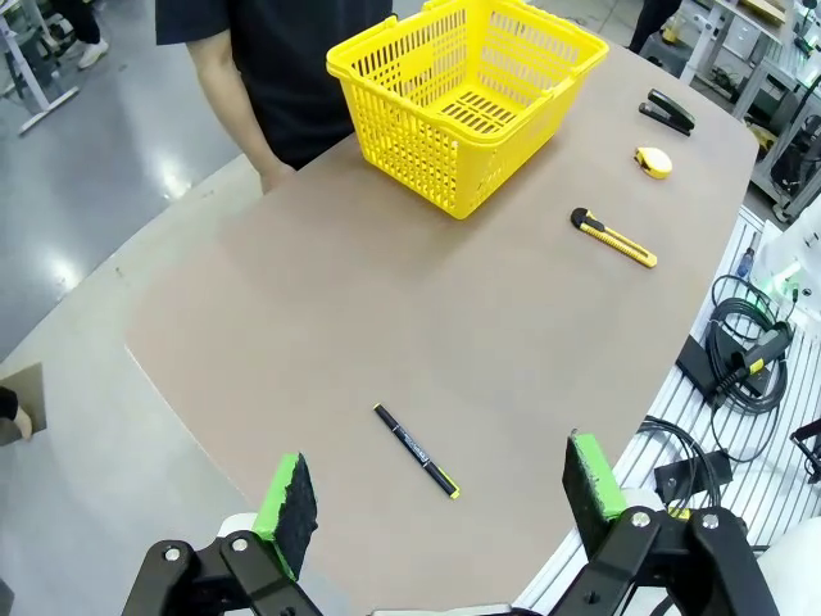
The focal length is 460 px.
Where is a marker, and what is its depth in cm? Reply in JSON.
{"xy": [423, 458], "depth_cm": 48.0}
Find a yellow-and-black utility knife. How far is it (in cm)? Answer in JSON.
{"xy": [583, 218], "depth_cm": 63.5}
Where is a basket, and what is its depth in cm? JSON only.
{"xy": [457, 89], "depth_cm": 75.9}
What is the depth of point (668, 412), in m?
0.666
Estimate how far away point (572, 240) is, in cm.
63.1
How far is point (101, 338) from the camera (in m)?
1.476
